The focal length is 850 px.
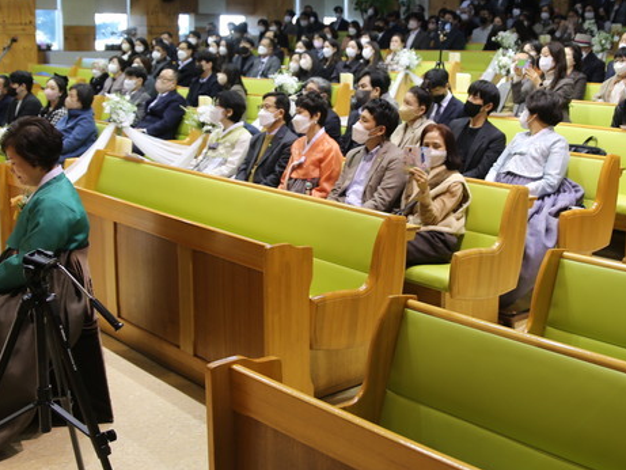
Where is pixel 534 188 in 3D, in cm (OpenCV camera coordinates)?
(126, -27, 476)

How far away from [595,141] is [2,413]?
428 centimetres

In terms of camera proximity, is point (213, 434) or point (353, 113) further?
point (353, 113)

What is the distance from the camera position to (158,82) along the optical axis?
8081 millimetres

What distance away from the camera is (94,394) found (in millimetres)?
3460

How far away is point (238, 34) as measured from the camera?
14433 mm

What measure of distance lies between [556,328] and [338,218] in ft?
4.06

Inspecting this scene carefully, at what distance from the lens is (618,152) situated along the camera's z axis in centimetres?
586

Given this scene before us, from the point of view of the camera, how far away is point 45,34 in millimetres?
17274

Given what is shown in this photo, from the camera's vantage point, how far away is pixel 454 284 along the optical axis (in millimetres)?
3941

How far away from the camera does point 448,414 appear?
225 cm

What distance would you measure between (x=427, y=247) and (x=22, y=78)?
5.14 meters

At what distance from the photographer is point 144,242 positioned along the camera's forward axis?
415 centimetres

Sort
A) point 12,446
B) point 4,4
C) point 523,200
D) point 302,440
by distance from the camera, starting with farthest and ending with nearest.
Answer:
1. point 4,4
2. point 523,200
3. point 12,446
4. point 302,440

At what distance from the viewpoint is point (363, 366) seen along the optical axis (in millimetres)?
3964

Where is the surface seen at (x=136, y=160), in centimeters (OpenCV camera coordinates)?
(-107, -46, 523)

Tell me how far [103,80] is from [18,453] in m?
8.71

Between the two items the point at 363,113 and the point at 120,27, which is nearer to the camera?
the point at 363,113

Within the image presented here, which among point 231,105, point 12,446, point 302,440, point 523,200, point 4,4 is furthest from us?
point 4,4

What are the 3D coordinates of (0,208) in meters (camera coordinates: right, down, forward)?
(-1.79, -0.16, 5.03)

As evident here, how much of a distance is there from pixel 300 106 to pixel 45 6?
13870mm

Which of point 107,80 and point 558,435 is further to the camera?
point 107,80

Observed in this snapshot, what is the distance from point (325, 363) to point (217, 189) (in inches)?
44.7
